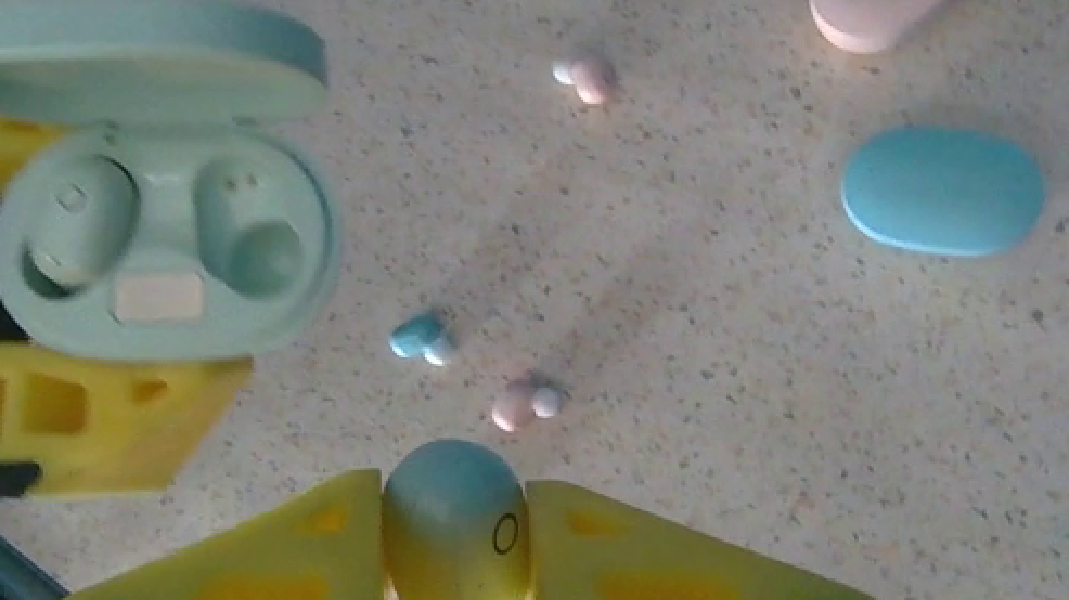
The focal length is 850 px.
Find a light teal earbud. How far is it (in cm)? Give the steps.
Position in the image: (85, 222)
Endpoints: (55, 285), (113, 163)
Size in the image = √((113 - 55)² + (285 - 163)²) = 135 px
Actual size ≈ 2.2 cm
Distance = focal length × actual size / size in the image = 850 × 2.2 / 135 = 13.9 cm
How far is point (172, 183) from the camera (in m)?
0.142
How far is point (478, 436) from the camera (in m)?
0.355
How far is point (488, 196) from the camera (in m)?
0.371
